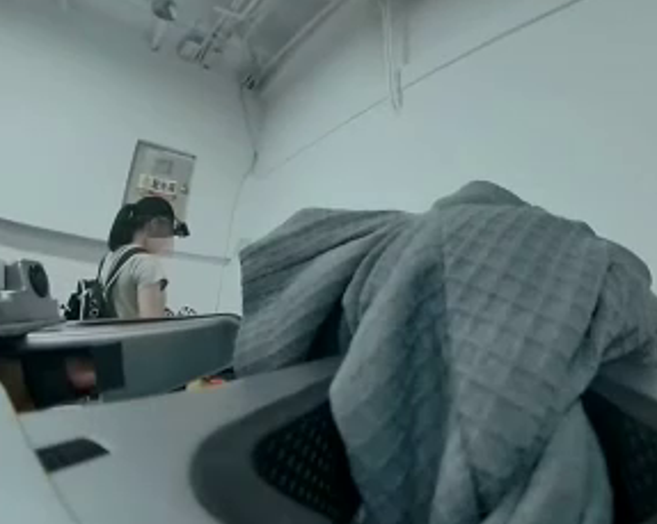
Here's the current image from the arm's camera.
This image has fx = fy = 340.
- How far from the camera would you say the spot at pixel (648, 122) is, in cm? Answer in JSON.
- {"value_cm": 61.6}
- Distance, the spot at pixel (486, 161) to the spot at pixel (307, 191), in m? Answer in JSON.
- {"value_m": 1.264}
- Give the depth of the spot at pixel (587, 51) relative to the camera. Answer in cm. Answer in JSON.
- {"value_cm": 75.8}
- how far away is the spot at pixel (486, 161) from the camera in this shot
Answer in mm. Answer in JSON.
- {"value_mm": 1100}
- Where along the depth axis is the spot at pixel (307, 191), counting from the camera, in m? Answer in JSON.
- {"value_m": 2.162}
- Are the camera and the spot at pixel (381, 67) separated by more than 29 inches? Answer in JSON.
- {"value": true}
